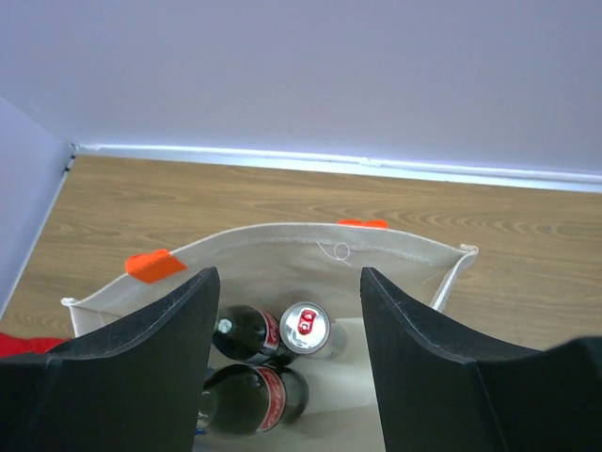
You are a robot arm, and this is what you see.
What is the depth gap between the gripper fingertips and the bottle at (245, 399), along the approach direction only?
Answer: ~0.007 metres.
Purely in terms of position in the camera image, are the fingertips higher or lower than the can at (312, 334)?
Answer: Higher.
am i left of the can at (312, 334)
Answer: Yes.
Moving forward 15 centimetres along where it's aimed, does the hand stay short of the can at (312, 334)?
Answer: No.
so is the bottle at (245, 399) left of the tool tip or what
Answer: Yes.
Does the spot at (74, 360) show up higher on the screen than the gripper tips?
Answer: No.
